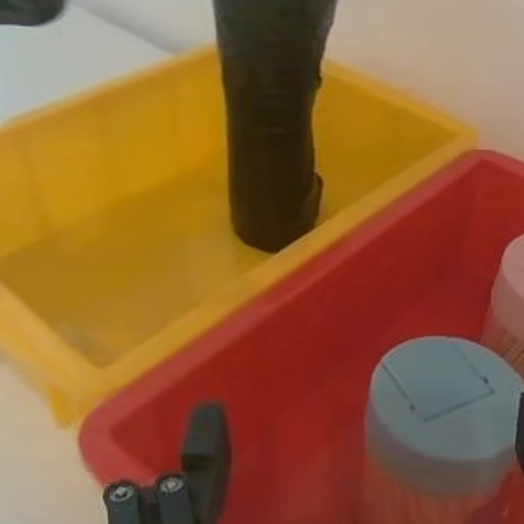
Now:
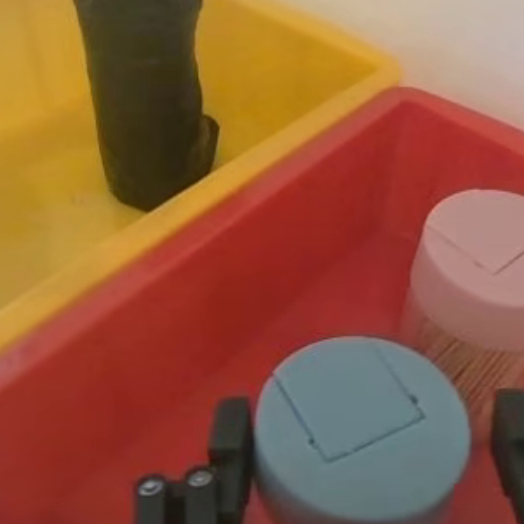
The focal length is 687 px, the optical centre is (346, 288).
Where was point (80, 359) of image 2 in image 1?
[241, 353]
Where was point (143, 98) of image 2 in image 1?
[271, 159]
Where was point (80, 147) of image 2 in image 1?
[208, 198]
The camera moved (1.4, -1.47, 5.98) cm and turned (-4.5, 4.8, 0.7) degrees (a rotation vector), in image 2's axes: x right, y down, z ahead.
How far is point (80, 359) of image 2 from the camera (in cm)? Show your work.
In image 1: (241, 353)
Lens distortion: small
With the camera's turn undone = (241, 353) rotated by (4.5, -4.8, -0.7) degrees = (182, 301)
Disparity in x = 182 - 80 = 102 px
Pixels from centre = 182 - 346 = -164 px
Depth = (focal length · move right - pixels from centre · move ahead) / disparity = (687 · 1.4 - (-164) · 5.98) / 102 = (961.8 - (-980.72)) / 102 = 1942.52 / 102 = 19.0 cm
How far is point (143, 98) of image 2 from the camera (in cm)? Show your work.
In image 1: (271, 159)
Lens distortion: small
With the camera's turn undone = (271, 159) rotated by (4.5, -4.8, -0.7) degrees = (208, 101)
Disparity in x = 208 - 143 = 65 px
Pixels from centre = 208 - 346 = -138 px
Depth = (focal length · move right - pixels from centre · move ahead) / disparity = (687 · 1.4 - (-138) · 5.98) / 65 = (961.8 - (-825.24)) / 65 = 1787.04 / 65 = 27.5 cm
